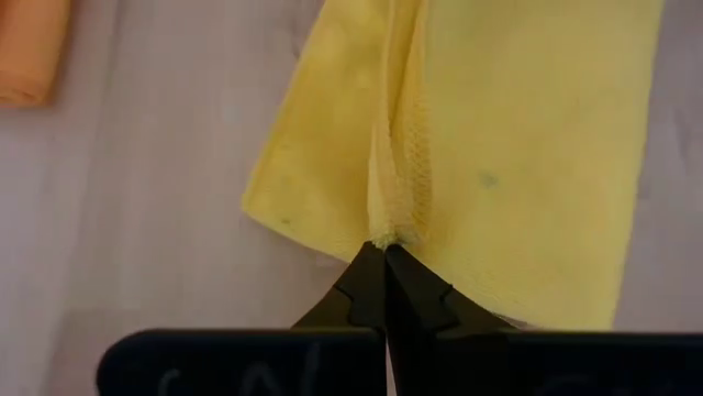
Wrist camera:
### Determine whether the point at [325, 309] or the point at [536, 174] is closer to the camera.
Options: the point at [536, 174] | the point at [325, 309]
the point at [325, 309]

